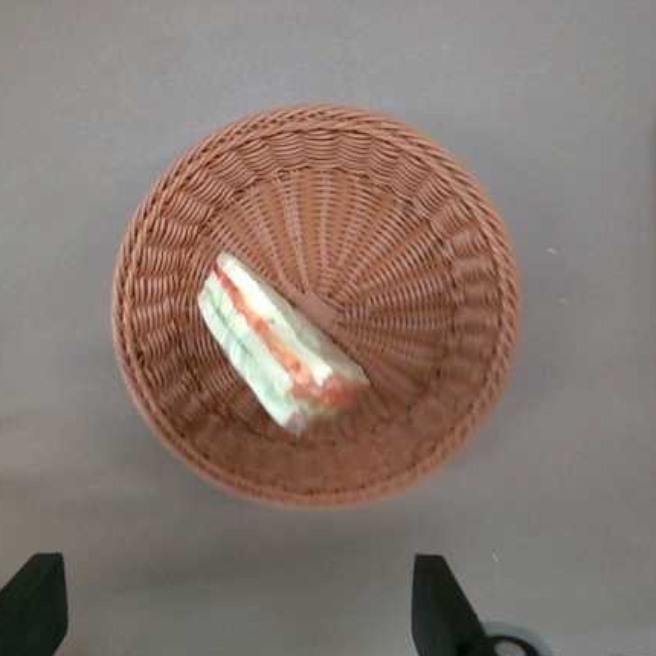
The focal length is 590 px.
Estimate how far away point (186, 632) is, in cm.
56.3
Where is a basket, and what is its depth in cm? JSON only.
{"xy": [452, 199], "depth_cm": 41.0}
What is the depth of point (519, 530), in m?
0.527
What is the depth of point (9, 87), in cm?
43.5
